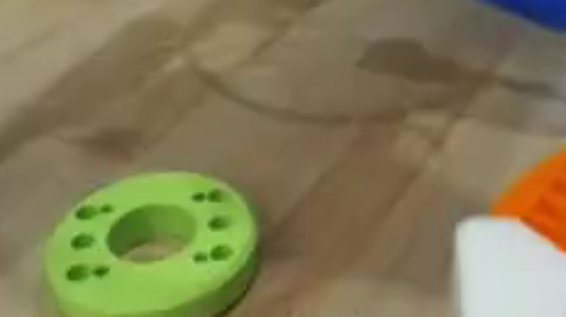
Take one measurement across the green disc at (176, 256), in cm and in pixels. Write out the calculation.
True size ≈ 8.8 cm
Endpoints: (45, 256), (257, 256)
Size in pixels = 257 − 45 = 212 px
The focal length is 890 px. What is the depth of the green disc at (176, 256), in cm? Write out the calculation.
Depth = focal length × true size ÷ size in pixels = 890 × 8.8 ÷ 212 = 36.9 cm
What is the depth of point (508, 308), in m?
0.112
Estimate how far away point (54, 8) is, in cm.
59.2
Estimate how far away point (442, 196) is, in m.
0.438
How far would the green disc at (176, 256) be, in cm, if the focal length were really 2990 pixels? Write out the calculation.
Depth = focal length × true size ÷ size in pixels = 2990 × 8.8 ÷ 212 = 124.1 cm
